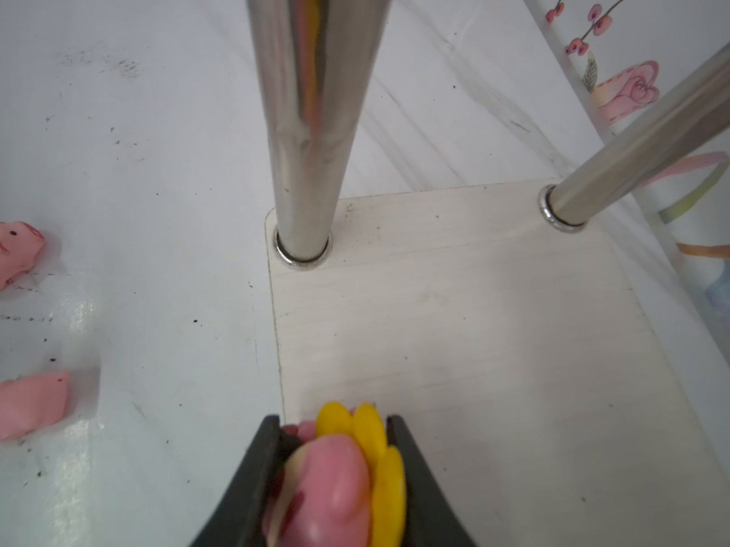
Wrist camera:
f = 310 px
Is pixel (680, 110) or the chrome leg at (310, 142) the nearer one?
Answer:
the chrome leg at (310, 142)
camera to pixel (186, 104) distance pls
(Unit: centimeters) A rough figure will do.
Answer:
around 24 cm
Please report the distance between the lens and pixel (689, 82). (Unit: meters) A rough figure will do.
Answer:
around 0.13 m
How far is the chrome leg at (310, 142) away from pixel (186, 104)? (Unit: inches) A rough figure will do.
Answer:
around 9 in
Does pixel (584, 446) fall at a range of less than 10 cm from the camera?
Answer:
no
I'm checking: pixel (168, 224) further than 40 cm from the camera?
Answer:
no
